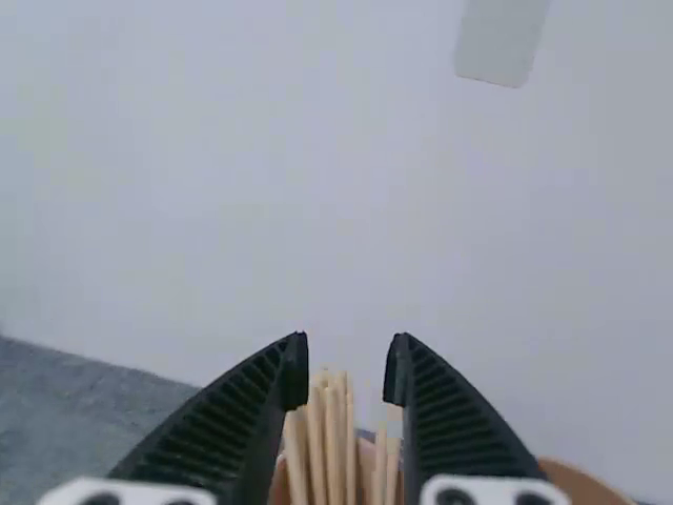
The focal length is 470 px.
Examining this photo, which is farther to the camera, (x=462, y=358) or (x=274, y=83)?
(x=462, y=358)

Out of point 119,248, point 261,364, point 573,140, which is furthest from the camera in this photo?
point 119,248

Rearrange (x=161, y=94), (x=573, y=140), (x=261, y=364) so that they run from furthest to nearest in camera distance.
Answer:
(x=161, y=94) > (x=573, y=140) > (x=261, y=364)

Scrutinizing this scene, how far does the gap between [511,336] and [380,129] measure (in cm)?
20.7

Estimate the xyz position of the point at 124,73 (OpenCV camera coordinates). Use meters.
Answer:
(-0.187, -0.151, 0.400)

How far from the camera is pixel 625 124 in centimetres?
34.3

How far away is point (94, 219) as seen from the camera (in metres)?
0.45

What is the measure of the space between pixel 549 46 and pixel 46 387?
20.36 inches

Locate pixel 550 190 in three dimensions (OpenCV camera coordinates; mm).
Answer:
(156, -48, 366)

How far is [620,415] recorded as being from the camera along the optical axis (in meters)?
0.41

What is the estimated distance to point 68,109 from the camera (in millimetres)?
420

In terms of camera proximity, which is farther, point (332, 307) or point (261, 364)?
point (332, 307)

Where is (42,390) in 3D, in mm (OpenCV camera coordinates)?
(-284, 129, 443)

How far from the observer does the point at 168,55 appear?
1.275ft

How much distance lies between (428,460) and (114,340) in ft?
1.60

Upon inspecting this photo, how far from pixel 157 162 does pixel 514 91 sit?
302 millimetres

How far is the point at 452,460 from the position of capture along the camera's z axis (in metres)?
0.08

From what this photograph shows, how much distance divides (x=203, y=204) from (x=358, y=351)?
0.20 meters

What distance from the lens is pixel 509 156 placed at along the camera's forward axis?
0.36 metres

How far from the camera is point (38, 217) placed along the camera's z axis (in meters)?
0.46

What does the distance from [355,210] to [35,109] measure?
303 millimetres

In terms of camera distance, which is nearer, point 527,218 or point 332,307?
point 527,218

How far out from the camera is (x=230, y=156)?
0.41 metres
